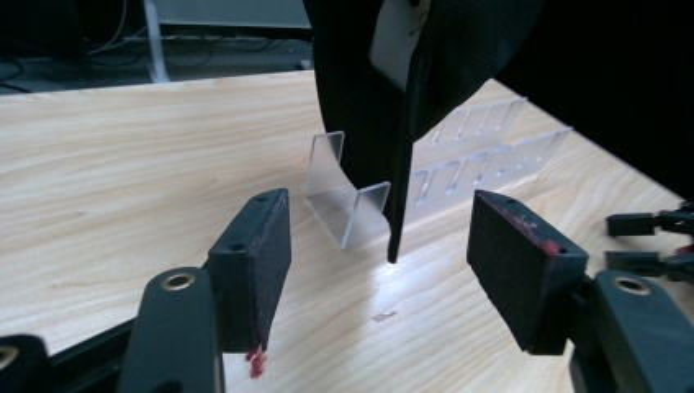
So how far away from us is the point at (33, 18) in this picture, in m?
about 1.192 m
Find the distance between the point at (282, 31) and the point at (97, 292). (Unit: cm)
about 199.9 cm
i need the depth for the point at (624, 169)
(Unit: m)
about 0.493 m
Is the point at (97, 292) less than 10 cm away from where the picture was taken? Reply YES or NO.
NO
